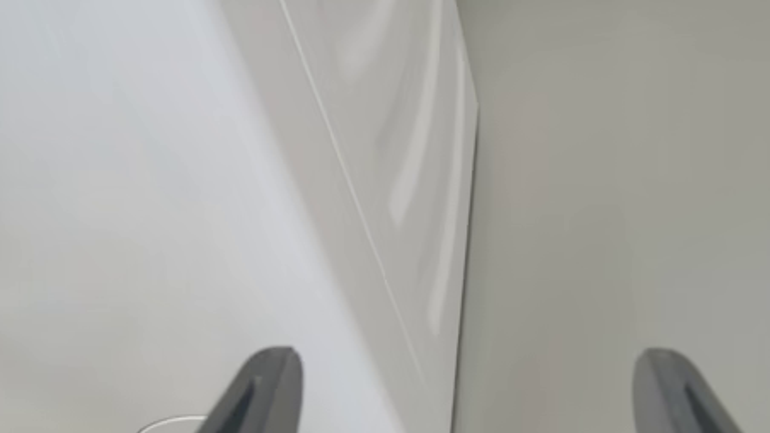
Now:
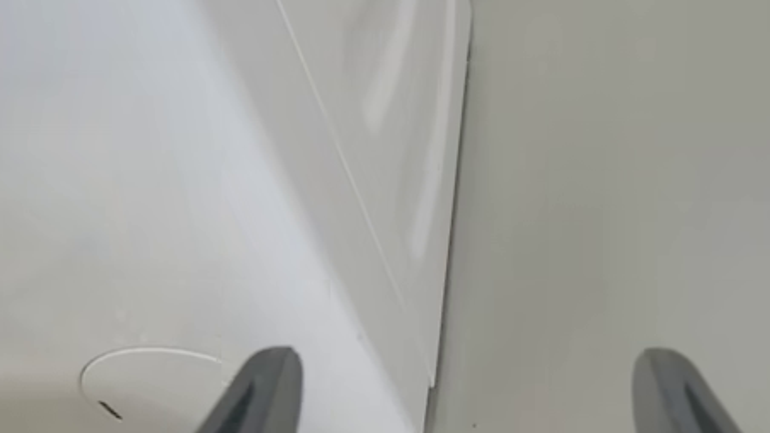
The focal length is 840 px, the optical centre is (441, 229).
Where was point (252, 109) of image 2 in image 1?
[306, 209]
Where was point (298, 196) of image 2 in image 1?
[340, 280]
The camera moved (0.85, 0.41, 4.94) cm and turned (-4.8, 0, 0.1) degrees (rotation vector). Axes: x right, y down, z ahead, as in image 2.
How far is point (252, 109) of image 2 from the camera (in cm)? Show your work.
Match in image 1: (306, 209)
Lens distortion: small
Without the rotation = (306, 209) rotated by (4.8, 0, -0.1) degrees = (305, 139)
Parallax in x = 305 − 252 = 53 px
Pixels from centre = 305 − 441 = -136 px
Depth = (focal length × move right − pixels from centre × move ahead) / parallax = (840 × 0.85 − (-136) × 4.94) / 53 = (714 − (-671.84)) / 53 = 1385.84 / 53 = 26.1 cm
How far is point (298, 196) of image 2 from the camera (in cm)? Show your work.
Match in image 1: (340, 280)
Lens distortion: small
Without the rotation = (340, 280) rotated by (4.8, 0, -0.1) degrees = (340, 210)
Parallax in x = 340 − 298 = 42 px
Pixels from centre = 340 − 441 = -101 px
Depth = (focal length × move right − pixels from centre × move ahead) / parallax = (840 × 0.85 − (-101) × 4.94) / 42 = (714 − (-498.94)) / 42 = 1212.94 / 42 = 28.9 cm
